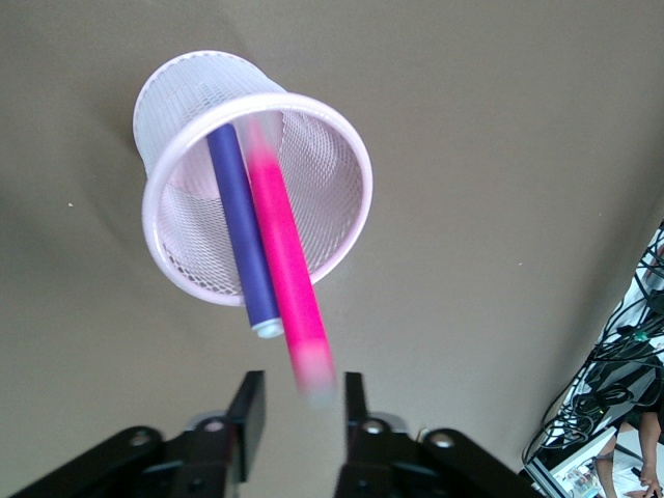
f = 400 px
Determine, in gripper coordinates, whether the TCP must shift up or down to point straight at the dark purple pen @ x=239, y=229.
up
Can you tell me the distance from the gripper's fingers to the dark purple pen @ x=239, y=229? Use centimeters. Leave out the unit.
7
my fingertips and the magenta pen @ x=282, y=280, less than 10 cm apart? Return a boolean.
true
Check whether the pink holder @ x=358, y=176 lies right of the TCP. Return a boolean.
true
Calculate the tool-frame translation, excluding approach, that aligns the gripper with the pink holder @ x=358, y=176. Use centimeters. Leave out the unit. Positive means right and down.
[2, -9]
